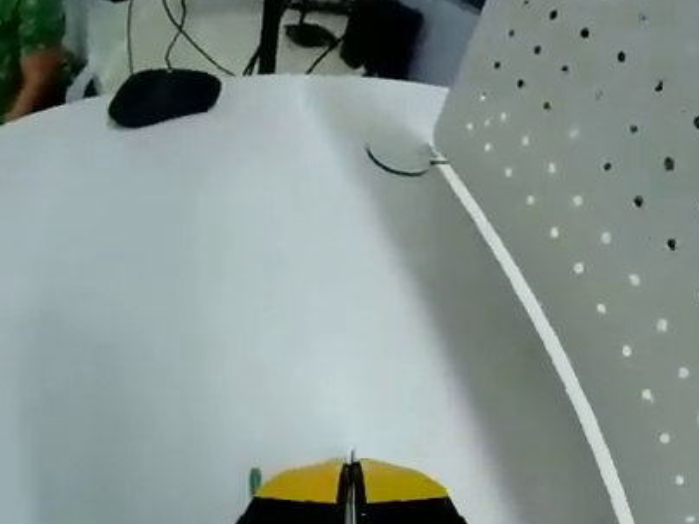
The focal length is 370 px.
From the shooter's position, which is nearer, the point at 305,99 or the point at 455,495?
the point at 455,495

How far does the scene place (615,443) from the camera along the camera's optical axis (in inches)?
5.55

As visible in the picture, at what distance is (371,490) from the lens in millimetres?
80

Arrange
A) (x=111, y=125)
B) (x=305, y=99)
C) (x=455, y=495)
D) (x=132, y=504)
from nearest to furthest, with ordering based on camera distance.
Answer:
1. (x=132, y=504)
2. (x=455, y=495)
3. (x=111, y=125)
4. (x=305, y=99)

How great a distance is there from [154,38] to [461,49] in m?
2.382

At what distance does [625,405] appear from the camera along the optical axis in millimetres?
138

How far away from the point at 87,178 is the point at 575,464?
1.167ft

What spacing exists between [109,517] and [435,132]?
12.79 inches

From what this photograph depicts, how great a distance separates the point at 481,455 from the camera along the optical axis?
14.6 cm

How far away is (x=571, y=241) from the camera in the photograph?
172 millimetres

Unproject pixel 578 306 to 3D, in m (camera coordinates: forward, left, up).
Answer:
(0.170, -0.125, -0.022)

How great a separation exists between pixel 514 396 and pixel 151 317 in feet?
0.618

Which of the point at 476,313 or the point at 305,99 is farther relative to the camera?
the point at 305,99

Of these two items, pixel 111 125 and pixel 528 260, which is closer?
pixel 528 260

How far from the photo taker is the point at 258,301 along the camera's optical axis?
0.175 metres

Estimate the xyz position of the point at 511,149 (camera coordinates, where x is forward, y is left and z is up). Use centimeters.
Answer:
(20.6, -10.0, 7.2)

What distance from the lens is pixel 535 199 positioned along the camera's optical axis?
0.194 m

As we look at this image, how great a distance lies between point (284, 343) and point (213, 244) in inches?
2.79

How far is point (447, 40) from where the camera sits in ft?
5.731

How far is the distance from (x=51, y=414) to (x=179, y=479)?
0.232 feet

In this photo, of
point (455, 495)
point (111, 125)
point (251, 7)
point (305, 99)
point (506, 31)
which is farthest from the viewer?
point (251, 7)

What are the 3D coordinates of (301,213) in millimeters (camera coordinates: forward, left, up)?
(219, 29, 29)

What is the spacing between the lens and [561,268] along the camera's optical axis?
0.592 ft
